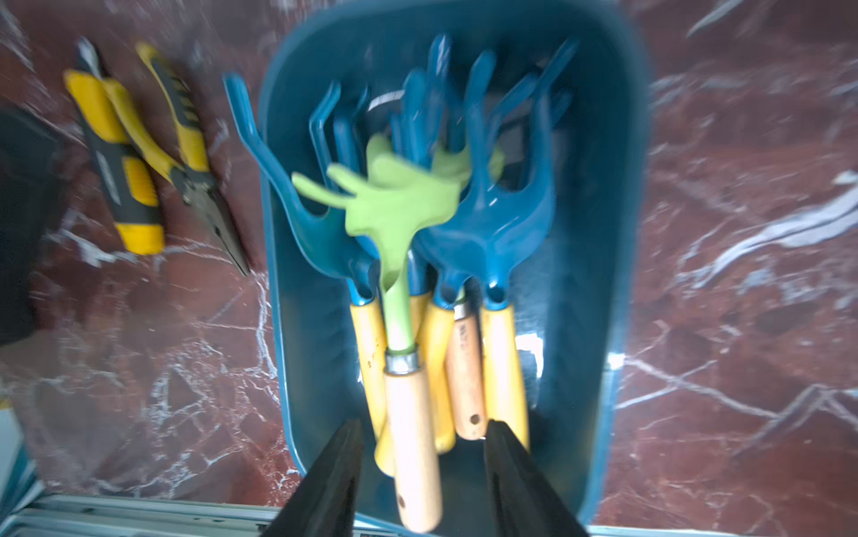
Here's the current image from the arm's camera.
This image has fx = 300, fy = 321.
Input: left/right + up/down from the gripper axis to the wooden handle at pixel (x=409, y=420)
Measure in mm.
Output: To line the gripper up with the wooden handle at pixel (x=409, y=420) in its own frame, it should move 7 mm to the left and 40 mm down.
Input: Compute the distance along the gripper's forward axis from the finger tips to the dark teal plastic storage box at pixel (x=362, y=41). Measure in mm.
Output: Moving straight along its axis, the tool tip reaches the level of the dark teal plastic storage box at pixel (x=362, y=41) after 103 mm.
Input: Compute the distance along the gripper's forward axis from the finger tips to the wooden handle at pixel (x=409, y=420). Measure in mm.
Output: Moving straight along its axis, the tool tip reaches the level of the wooden handle at pixel (x=409, y=420) after 37 mm.
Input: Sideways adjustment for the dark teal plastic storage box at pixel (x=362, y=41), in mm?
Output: To line the gripper up with the dark teal plastic storage box at pixel (x=362, y=41), it needs to move 28 mm to the left.
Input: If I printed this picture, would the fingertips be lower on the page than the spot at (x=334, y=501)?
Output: No.
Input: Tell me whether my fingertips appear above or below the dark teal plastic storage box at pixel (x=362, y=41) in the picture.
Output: In the picture, the fingertips are below the dark teal plastic storage box at pixel (x=362, y=41).
